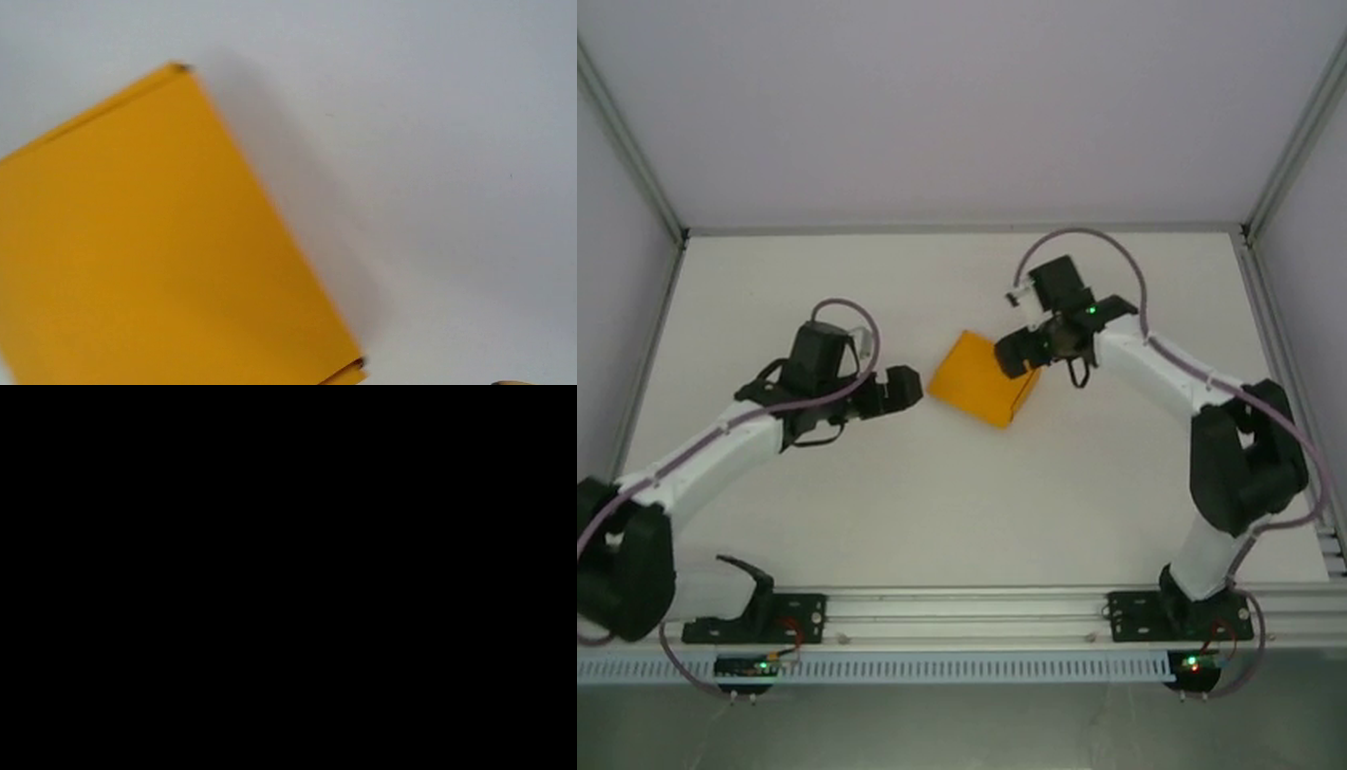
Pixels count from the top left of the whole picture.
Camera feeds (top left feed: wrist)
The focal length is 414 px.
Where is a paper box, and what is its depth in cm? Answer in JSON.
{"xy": [142, 281], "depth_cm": 16.0}
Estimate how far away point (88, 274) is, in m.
0.16
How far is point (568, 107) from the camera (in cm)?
21.0
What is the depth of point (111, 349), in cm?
15.7
